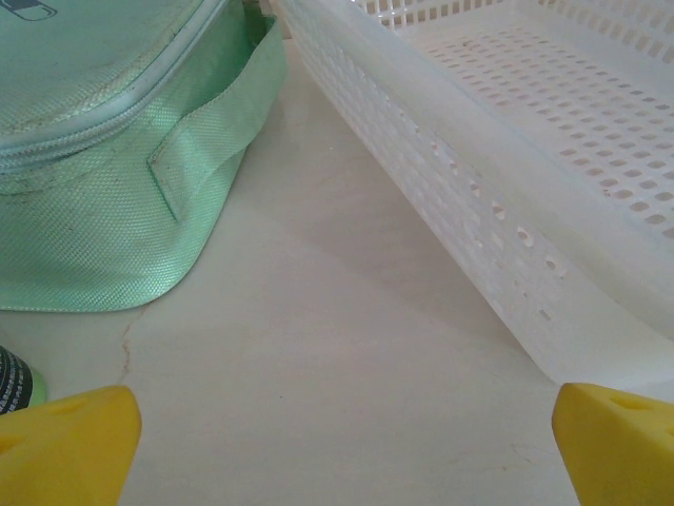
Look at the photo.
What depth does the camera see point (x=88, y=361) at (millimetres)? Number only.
172

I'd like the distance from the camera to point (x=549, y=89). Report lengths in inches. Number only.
10.4

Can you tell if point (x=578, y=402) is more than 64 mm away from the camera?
yes

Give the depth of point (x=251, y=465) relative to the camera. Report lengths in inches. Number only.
5.6

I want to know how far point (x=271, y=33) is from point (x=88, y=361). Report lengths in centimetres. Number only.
18.2

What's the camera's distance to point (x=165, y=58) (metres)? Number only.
0.156

